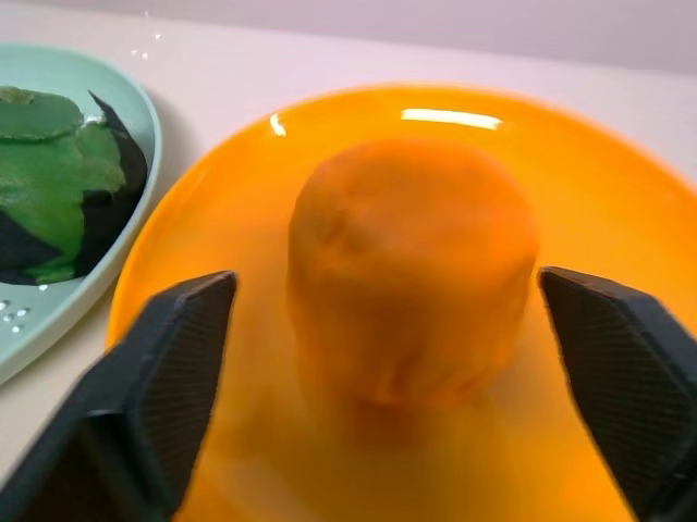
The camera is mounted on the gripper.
What's the range from the camera to the bumpy orange fruit seen at (413, 266)? Give it in mm.
87mm
distance from camera to the spot at pixel (634, 299)? Give it in mm.
74mm
From where the camera is, is the spot at pixel (268, 123) the more distant one compared to the spot at pixel (384, 259)?
yes
closer one? the spot at pixel (60, 227) / the spot at pixel (642, 413)
the spot at pixel (642, 413)
Report the depth value at the spot at pixel (423, 204). Give it in mm.
96mm
